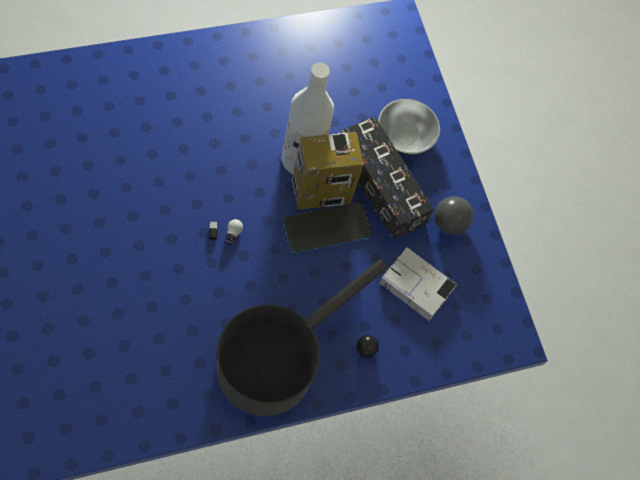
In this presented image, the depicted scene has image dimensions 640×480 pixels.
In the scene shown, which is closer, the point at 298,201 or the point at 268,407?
the point at 268,407

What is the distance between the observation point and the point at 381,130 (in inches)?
70.83

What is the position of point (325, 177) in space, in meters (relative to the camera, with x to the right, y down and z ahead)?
(0.010, -0.110, 1.682)

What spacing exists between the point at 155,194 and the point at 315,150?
0.32 meters

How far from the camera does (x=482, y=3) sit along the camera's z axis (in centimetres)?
314.9

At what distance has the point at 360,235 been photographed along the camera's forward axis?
1.77 m

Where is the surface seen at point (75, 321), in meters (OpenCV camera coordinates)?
(-0.422, 0.141, 1.649)

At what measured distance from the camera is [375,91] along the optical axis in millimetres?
1915

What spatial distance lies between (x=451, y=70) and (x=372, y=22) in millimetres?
1090

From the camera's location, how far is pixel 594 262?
9.220ft

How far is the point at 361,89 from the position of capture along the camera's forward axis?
191.3 centimetres

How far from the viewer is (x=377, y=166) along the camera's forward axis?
1767 millimetres

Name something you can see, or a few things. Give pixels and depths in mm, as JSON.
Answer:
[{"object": "bulb", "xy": [233, 231], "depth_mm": 1728}, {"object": "ball", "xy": [367, 346], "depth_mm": 1654}]

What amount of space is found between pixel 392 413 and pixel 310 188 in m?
1.03

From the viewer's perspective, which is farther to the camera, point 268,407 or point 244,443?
point 244,443

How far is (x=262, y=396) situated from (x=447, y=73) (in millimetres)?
1675

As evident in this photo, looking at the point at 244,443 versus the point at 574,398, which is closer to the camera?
the point at 244,443

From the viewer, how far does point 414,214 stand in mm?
1736
